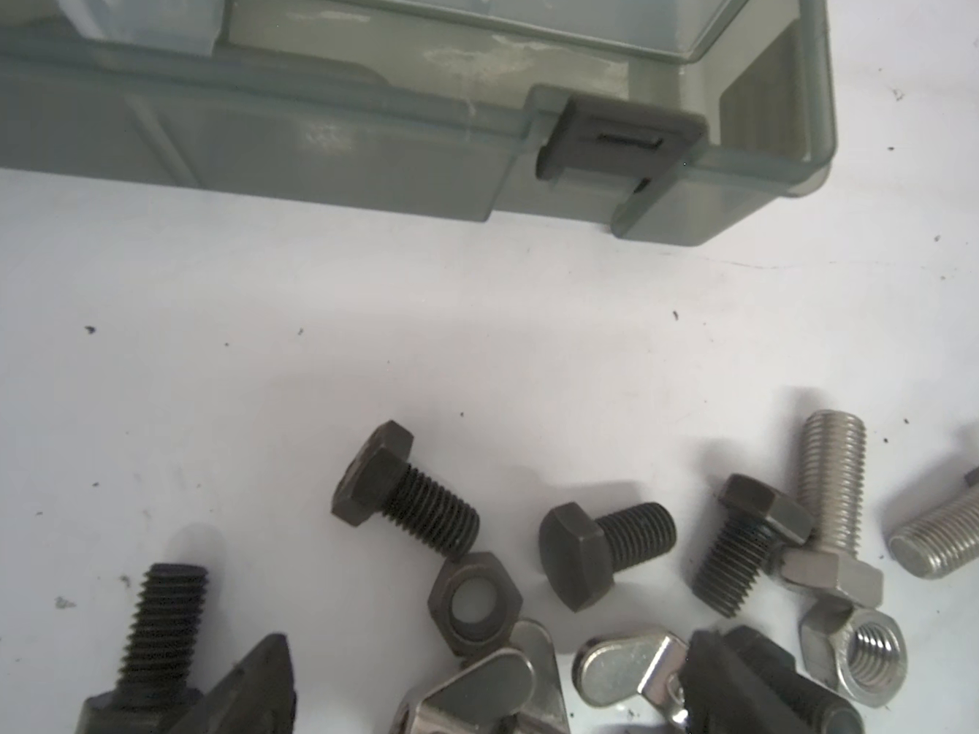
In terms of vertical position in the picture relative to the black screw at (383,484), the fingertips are further down.
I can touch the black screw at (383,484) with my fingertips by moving 2cm left, 2cm up and 3cm forward.
